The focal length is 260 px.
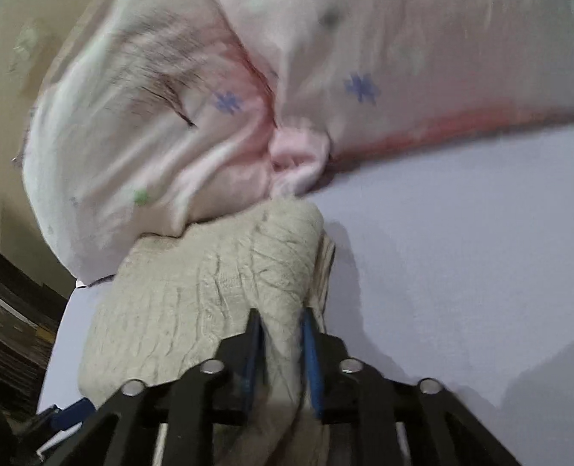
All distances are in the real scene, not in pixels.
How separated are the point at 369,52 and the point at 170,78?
6.95 inches

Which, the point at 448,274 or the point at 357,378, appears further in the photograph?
the point at 448,274

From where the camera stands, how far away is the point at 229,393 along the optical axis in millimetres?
66

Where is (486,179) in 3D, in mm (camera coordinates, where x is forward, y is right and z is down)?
(153, 148, -43)

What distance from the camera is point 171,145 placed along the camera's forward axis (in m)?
0.221

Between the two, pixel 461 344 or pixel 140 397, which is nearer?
pixel 140 397

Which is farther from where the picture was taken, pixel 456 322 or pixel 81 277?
pixel 81 277

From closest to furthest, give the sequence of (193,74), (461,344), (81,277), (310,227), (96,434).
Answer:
(96,434) < (461,344) < (310,227) < (193,74) < (81,277)

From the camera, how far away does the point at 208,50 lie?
0.213 m

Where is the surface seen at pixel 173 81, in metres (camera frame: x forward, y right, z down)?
(0.206, -0.106, -0.147)

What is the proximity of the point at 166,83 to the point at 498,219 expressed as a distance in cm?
29.2

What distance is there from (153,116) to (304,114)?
5.51 inches

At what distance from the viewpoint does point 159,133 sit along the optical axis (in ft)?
0.715

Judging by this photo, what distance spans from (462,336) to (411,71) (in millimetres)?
183

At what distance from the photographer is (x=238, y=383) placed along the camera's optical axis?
0.231ft

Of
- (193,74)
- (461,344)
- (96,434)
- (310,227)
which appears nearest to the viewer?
(96,434)

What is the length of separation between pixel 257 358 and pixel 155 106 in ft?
0.772

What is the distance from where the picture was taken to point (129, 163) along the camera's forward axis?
226mm

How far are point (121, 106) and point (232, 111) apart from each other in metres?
0.112

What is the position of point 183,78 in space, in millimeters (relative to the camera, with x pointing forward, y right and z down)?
(209, -97, -150)

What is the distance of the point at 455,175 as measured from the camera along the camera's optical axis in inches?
6.70

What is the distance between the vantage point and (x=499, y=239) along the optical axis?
125mm

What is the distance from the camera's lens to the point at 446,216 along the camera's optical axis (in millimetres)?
156
